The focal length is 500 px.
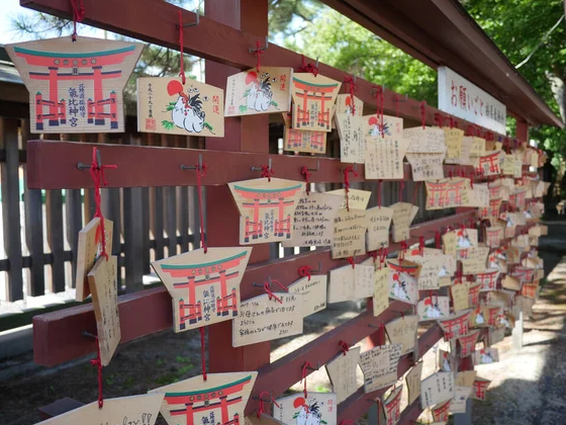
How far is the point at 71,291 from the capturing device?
479 centimetres

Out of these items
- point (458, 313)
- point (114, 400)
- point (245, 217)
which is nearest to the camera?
point (114, 400)

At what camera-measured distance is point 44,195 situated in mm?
4515

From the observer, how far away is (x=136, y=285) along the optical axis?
506cm

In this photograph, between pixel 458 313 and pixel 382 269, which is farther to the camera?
pixel 458 313

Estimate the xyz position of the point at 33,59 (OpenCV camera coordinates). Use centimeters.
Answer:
(-48, -30, 96)

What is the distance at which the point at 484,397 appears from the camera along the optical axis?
12.3 feet

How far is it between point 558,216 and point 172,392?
20276mm

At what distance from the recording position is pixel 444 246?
9.74 ft

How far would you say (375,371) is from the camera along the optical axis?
7.50 feet

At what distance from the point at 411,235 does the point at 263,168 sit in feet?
4.61

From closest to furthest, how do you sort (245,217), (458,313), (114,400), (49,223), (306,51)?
(114,400)
(245,217)
(458,313)
(49,223)
(306,51)

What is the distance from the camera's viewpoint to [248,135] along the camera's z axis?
5.01 ft

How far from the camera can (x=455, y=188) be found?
2991 millimetres

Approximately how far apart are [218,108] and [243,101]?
0.16 metres

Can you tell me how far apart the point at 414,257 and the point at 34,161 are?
81.3 inches

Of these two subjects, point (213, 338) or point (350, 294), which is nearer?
point (213, 338)

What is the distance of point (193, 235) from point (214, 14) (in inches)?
171

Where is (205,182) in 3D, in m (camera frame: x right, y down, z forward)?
(-0.21, -0.08, 1.32)

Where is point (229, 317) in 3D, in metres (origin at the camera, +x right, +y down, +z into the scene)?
(-0.15, 0.29, 1.38)

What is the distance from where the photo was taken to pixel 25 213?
4.31 meters

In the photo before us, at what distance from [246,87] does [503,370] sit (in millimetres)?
4331

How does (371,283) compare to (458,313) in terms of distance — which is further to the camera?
(458,313)
